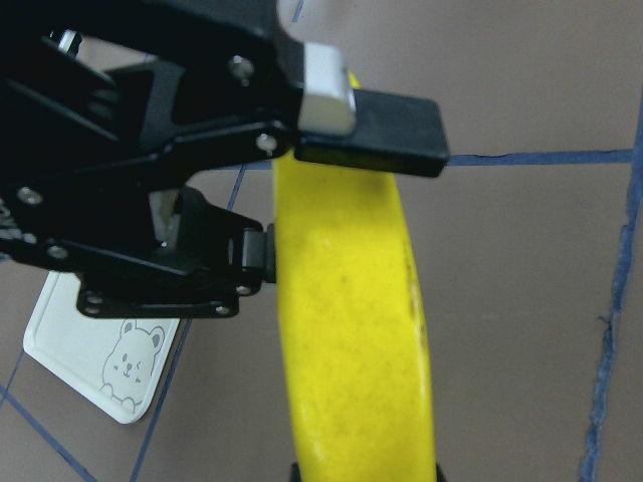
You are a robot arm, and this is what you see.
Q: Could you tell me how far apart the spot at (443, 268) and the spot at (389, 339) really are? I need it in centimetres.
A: 24.5 centimetres.
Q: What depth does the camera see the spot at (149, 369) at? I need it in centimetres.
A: 53.0 centimetres.
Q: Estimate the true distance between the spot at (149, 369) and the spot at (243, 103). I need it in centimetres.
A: 49.4 centimetres.
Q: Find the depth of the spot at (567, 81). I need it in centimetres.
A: 34.4 centimetres.
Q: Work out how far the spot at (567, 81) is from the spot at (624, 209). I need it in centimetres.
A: 11.1 centimetres.
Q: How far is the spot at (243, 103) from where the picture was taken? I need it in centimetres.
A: 10.6 centimetres.
